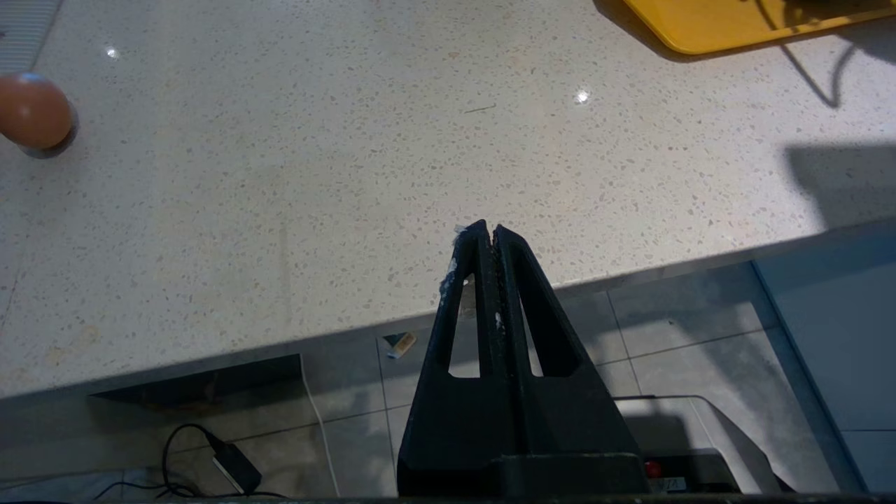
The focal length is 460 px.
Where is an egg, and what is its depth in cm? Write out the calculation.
Location: (34, 110)
Edge pixels: (37, 75), (37, 150)
Size in pixels = 150 - 75 = 75 px
Real size ≈ 5.3 cm
Distance from the camera = focal length * real size / size in pixels = 460 * 5.3 / 75 = 32.5 cm
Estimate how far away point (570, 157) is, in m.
0.336
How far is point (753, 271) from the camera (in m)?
1.206
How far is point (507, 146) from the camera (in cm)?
34.0
